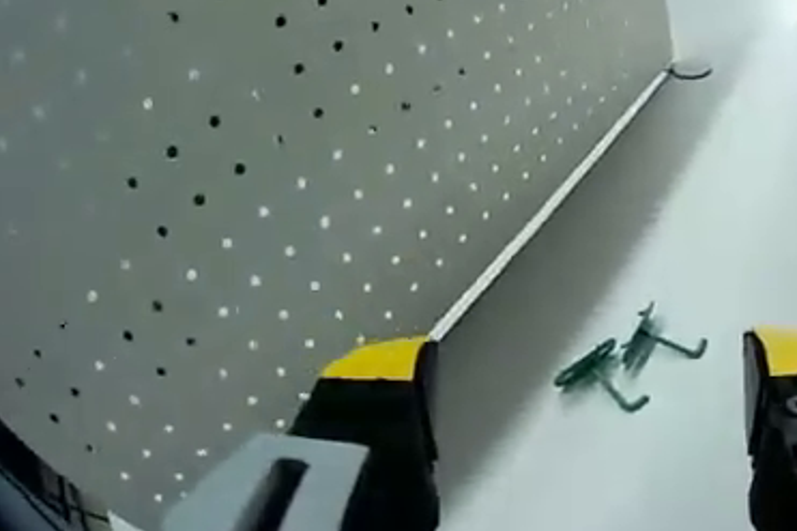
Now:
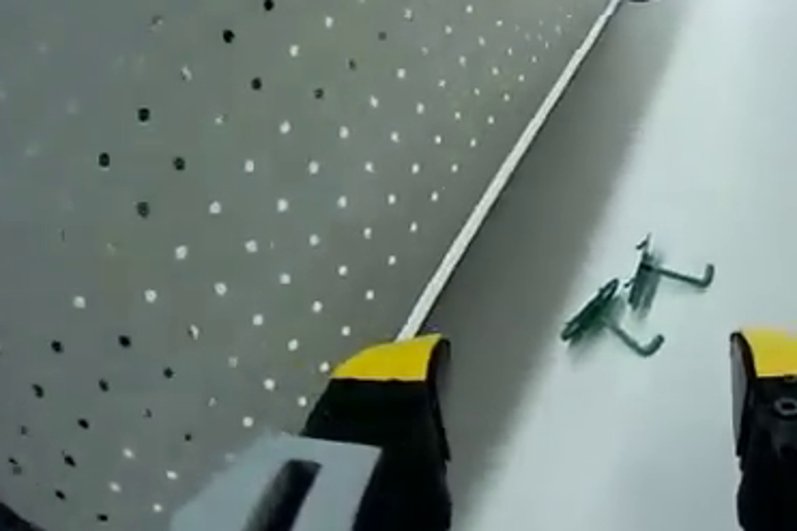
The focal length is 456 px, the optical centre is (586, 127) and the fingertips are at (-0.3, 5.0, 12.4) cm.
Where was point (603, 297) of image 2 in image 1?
[600, 353]
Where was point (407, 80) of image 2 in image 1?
[452, 130]
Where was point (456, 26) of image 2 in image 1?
[505, 86]
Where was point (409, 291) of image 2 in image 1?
[424, 318]
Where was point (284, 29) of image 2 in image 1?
[348, 69]
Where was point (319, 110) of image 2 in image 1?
[370, 144]
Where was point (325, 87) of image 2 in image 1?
[379, 124]
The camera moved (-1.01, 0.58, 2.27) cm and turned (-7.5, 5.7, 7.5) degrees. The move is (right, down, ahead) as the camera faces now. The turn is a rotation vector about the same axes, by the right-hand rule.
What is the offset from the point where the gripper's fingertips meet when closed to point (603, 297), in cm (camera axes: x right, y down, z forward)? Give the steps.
In image 1: (600, 353)
Lens distortion: too large to triangulate
Estimated depth ~ 23.4 cm
Right of the camera ~ 0.9 cm
Down from the camera ~ 9.2 cm
Offset = (right, down, depth) - fingertips = (0.9, 9.2, 23.4) - (-0.3, 5.0, 12.4) = (1.2, 4.2, 11.0) cm
Would the fingertips close on that exact spot? no
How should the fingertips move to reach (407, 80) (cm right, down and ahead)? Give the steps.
In image 1: (452, 130)
Lens distortion: too large to triangulate
Estimated depth ~ 25.1 cm
Right of the camera ~ -10.5 cm
Down from the camera ~ -2.7 cm
Offset = (right, down, depth) - fingertips = (-10.5, -2.7, 25.1) - (-0.3, 5.0, 12.4) = (-10.2, -7.7, 12.7) cm
Would the fingertips close on that exact spot? no
